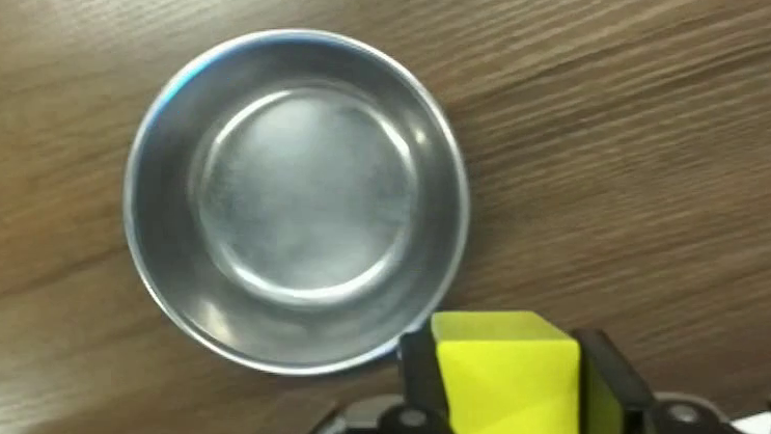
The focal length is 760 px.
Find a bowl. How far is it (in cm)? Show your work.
Location: (296, 184)
Edges: (122, 202), (468, 202)
Size in pixels = 468 - 122 = 346 px
Real size ≈ 12.5 cm
Depth = focal length × real size / size in pixels = 760 × 12.5 / 346 = 27.5 cm
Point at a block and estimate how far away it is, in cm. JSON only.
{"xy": [507, 357], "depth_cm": 16.1}
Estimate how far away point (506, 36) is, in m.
0.290
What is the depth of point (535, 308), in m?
0.316
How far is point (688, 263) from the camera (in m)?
0.310
